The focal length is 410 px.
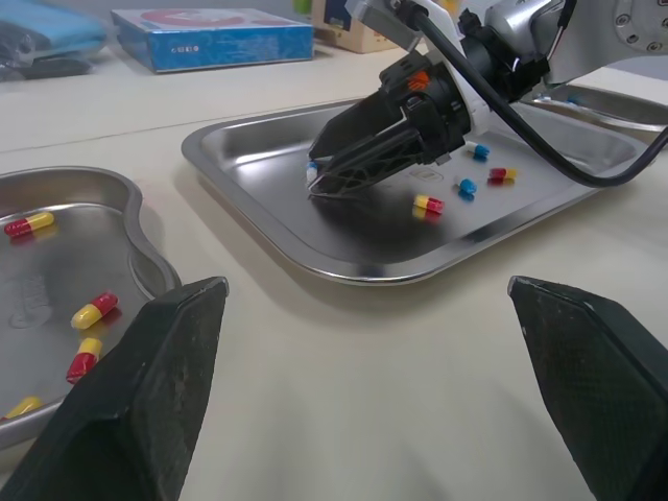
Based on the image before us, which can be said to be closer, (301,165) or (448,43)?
(448,43)

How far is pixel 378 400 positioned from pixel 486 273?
9.1cm

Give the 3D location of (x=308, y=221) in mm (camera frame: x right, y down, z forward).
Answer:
(-16, -16, 227)

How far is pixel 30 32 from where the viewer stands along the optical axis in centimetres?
43.6

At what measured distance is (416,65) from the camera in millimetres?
217

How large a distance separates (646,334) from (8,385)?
0.172m

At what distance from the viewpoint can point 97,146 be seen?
0.305 m

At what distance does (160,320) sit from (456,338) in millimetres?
124

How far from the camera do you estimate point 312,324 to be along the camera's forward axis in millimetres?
165

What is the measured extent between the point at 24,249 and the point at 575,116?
45.1 centimetres

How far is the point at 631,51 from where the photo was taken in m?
0.201

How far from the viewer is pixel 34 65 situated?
45.4 centimetres

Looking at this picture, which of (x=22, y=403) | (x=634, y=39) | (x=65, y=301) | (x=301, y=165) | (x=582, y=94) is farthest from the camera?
(x=582, y=94)

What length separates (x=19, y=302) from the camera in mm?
162

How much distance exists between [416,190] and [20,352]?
0.720 ft

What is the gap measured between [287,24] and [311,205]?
17.22 inches

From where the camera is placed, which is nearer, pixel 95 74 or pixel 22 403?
pixel 22 403

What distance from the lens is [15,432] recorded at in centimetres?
10.3

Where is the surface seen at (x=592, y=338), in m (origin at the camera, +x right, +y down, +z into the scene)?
(0.044, 0.015, 0.071)

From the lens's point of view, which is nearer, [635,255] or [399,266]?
[399,266]

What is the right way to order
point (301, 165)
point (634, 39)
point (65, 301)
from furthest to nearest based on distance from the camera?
1. point (301, 165)
2. point (634, 39)
3. point (65, 301)

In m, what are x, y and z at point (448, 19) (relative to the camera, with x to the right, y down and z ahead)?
(0.053, -0.111, 0.197)

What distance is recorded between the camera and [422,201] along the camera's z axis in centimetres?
25.0
